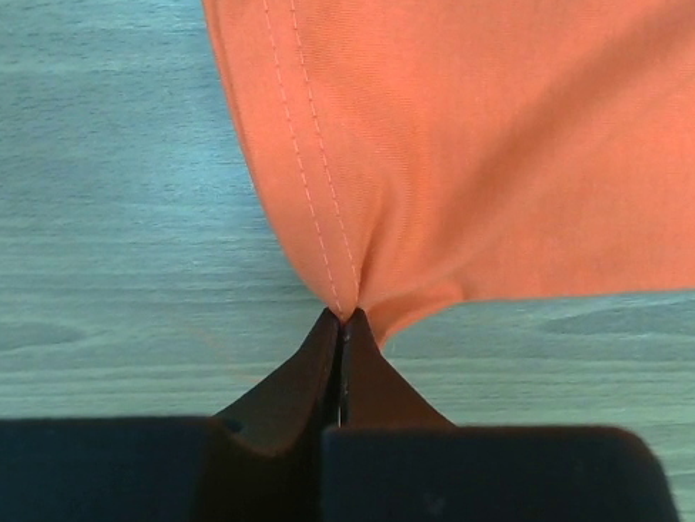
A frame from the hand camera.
viewer distance to the surface at x=356, y=264 ... 16.5cm.
the surface at x=496, y=210 depth (from camera) ... 15.6cm.
the surface at x=12, y=253 camera range ... 17.0cm.
camera-to-surface at x=680, y=385 distance ... 18.6cm.
the surface at x=110, y=197 depth ... 16.1cm.
measured distance the surface at x=248, y=10 to the surface at x=12, y=253 ... 10.2cm.
3D dist the surface at x=110, y=197 to the surface at x=356, y=264 ... 7.3cm.
measured distance the surface at x=680, y=385 to the surface at x=496, y=210 ... 9.6cm.
